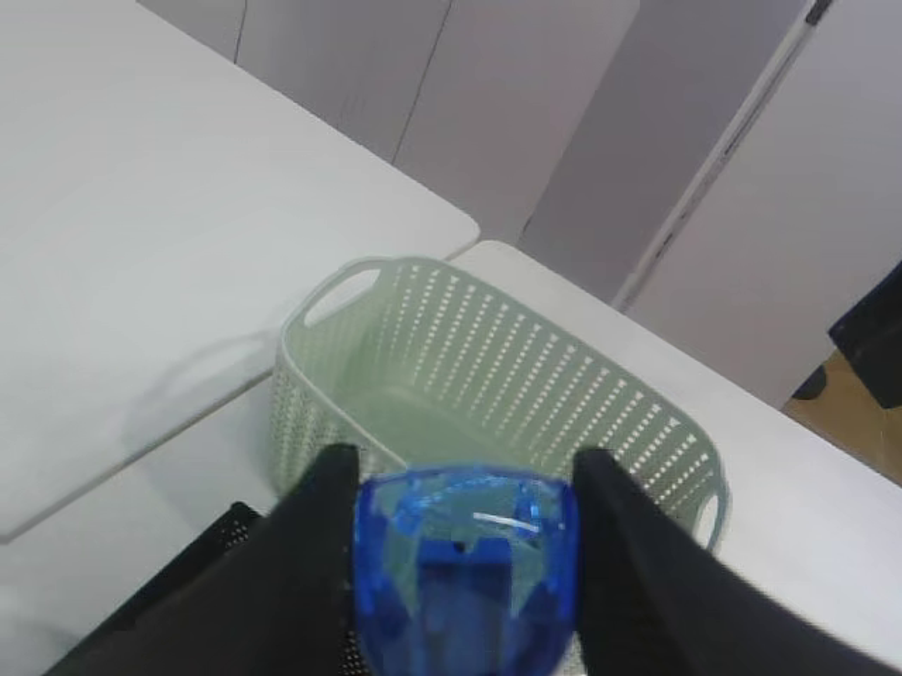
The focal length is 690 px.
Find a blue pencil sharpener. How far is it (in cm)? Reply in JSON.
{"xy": [465, 549], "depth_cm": 10.3}
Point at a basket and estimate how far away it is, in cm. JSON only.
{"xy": [430, 369], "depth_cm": 43.6}
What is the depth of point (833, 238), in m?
1.26
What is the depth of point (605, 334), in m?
0.59
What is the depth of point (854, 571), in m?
0.47
